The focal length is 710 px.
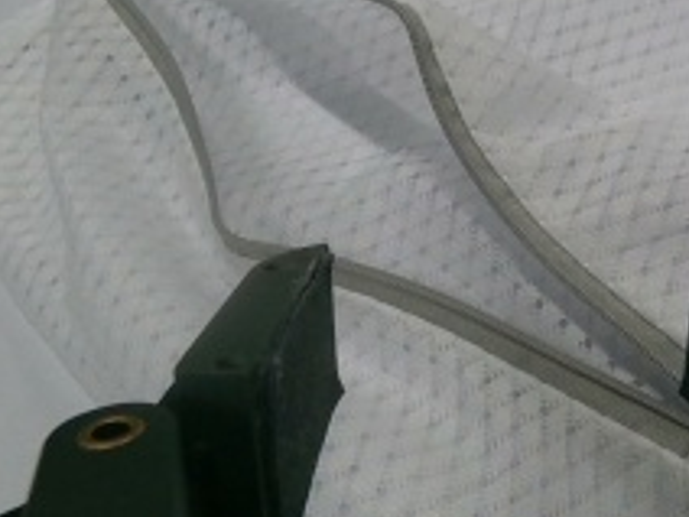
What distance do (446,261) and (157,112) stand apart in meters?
0.089

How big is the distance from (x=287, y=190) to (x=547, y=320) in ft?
0.248

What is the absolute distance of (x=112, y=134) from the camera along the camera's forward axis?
0.201 m

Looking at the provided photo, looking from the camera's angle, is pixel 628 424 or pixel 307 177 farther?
pixel 307 177

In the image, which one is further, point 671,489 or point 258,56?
point 258,56

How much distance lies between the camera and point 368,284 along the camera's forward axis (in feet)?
0.533

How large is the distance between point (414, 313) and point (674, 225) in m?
0.062

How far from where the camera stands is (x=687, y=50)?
0.178m

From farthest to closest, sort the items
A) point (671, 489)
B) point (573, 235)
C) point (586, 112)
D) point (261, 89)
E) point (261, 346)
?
point (261, 89)
point (586, 112)
point (573, 235)
point (671, 489)
point (261, 346)

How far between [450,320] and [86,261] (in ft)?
0.277

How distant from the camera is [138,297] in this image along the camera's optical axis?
165 mm

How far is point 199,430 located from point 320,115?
0.450ft

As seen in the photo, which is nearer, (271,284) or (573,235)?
(271,284)

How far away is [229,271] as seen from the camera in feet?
0.563

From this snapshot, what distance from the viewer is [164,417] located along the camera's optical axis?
0.074 meters

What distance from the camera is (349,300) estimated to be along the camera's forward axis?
0.535ft

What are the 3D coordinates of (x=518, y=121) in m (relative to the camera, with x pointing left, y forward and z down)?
(-0.042, 0.169, -0.033)

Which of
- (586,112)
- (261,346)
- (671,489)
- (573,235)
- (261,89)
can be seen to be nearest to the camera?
(261,346)

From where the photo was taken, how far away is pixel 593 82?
0.180m

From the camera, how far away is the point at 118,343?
16.3 centimetres

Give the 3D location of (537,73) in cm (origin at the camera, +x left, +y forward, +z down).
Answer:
(-4.9, 17.5, -4.7)

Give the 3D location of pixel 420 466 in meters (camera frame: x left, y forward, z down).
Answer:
(-0.016, 0.141, 0.042)

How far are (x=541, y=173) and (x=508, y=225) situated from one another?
15 millimetres
